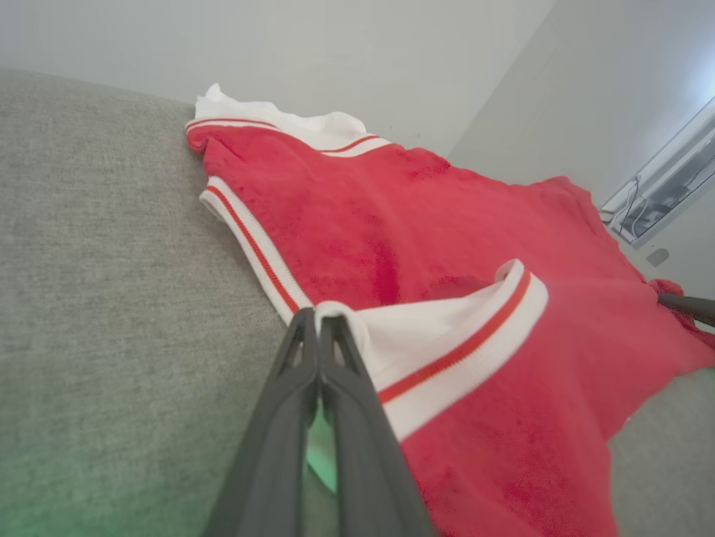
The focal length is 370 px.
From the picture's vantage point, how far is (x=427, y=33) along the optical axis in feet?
1.670

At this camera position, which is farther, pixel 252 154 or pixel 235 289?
pixel 252 154

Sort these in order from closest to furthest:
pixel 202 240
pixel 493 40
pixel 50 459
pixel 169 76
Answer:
pixel 50 459
pixel 202 240
pixel 169 76
pixel 493 40

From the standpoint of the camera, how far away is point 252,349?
11.3 centimetres

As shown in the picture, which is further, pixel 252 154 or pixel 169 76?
pixel 169 76

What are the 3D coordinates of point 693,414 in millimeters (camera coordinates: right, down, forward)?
(216, 94, 238)

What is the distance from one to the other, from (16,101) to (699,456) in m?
0.395

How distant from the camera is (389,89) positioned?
0.546 m

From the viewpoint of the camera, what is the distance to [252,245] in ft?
0.452

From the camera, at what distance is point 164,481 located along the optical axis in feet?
0.258

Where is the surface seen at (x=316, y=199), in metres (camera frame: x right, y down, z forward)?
(-0.020, -0.034, 0.181)

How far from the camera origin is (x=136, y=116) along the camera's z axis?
0.591 ft

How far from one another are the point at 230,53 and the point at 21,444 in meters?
0.445

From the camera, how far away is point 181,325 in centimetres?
10.7

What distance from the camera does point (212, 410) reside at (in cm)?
9.5

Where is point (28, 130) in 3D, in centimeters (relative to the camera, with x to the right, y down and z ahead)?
(-13.5, -5.7, 13.7)

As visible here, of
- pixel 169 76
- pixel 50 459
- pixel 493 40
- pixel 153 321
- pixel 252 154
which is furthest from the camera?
pixel 493 40

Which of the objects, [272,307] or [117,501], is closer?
[117,501]

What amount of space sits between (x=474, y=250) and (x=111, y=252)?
0.626 ft

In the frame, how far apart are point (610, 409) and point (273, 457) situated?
7.58 inches

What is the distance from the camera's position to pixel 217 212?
0.485 ft

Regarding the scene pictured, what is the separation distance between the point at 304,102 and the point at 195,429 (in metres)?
0.488

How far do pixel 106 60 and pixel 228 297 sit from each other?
383 mm
